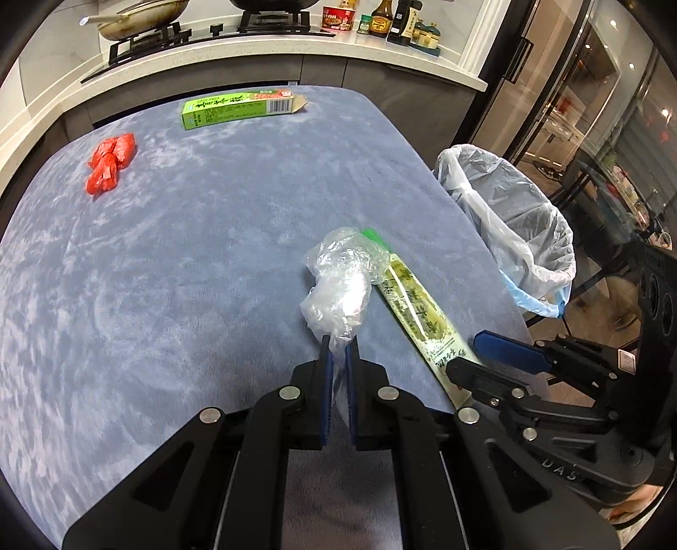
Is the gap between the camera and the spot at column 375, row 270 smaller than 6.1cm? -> nope
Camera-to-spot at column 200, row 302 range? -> approximately 15.6cm
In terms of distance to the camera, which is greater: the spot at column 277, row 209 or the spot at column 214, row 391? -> the spot at column 277, row 209
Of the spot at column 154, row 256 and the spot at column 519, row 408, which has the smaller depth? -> the spot at column 519, row 408
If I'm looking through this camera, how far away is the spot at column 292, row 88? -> approximately 35.9cm
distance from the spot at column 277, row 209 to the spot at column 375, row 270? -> approximately 10.9cm
